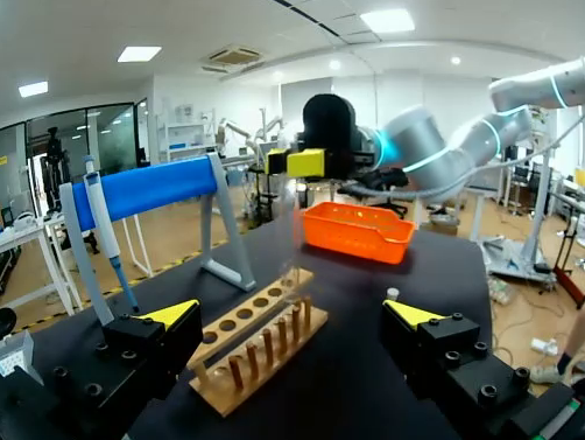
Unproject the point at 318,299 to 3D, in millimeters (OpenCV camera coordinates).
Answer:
(50, 152, 456)

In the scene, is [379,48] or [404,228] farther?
[379,48]

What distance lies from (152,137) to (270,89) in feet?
11.36

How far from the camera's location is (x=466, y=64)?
2.89 m

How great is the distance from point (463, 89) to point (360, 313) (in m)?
5.27

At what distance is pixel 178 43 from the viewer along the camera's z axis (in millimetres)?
2638

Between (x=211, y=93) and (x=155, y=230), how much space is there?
3.43 meters

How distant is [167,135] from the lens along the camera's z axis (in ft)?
13.00

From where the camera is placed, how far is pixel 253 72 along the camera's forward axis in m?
4.49

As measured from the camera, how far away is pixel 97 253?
88.34 inches

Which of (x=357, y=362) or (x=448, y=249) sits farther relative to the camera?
(x=448, y=249)

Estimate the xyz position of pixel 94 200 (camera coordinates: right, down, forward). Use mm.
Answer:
(-260, -24, 250)

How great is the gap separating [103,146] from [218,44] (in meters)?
3.46

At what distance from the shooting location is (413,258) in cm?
57.9

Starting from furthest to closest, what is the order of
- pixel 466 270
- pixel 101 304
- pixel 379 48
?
1. pixel 379 48
2. pixel 466 270
3. pixel 101 304

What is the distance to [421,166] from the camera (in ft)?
1.33

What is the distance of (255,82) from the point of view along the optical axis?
17.857 ft

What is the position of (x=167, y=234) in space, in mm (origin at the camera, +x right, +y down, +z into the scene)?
(-1556, 181, 2806)

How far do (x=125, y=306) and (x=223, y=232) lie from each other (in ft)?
7.99

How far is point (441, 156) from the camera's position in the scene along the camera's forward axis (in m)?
0.39

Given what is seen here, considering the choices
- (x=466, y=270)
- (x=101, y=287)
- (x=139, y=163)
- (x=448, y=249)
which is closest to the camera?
(x=466, y=270)

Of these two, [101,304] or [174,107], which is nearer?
[101,304]

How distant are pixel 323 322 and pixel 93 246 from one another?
306.2 centimetres
